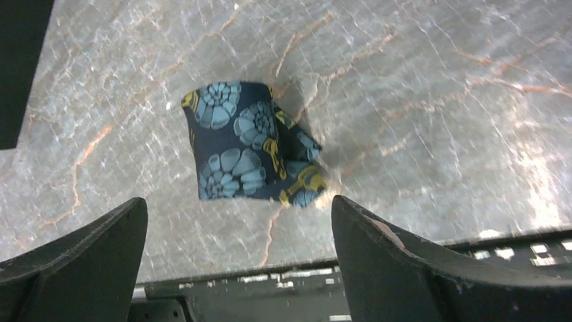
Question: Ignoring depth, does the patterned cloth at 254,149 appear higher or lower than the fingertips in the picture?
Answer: In the picture, the patterned cloth at 254,149 appears higher than the fingertips.

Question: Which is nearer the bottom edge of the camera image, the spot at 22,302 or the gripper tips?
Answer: The spot at 22,302 is nearer the bottom of the camera image than the gripper tips.

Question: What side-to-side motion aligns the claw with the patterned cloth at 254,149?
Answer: Roughly 10 millimeters to the right for the patterned cloth at 254,149.

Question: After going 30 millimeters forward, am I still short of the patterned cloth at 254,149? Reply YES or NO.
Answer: YES

